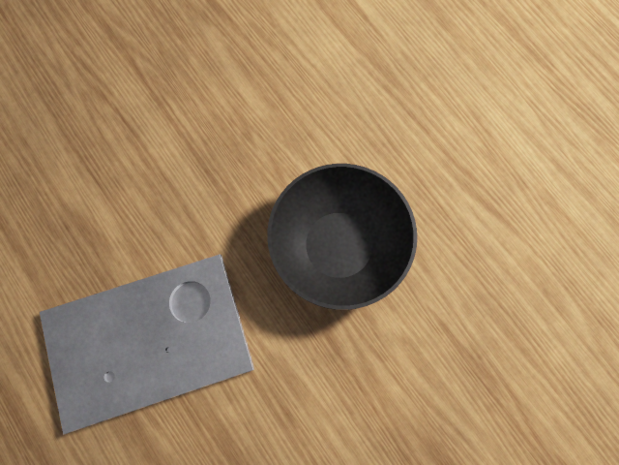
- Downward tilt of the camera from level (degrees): 77
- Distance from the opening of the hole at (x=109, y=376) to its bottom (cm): 0.4
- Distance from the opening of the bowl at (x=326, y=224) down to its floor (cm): 4.1
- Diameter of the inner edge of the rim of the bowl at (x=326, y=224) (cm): 11.0
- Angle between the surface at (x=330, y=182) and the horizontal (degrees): 60
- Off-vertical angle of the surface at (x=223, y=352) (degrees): 90
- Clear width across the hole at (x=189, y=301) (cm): 3.4
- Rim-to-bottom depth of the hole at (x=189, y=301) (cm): 0.7
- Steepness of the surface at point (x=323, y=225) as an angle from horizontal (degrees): 0
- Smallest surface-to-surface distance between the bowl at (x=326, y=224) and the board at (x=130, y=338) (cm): 4.8
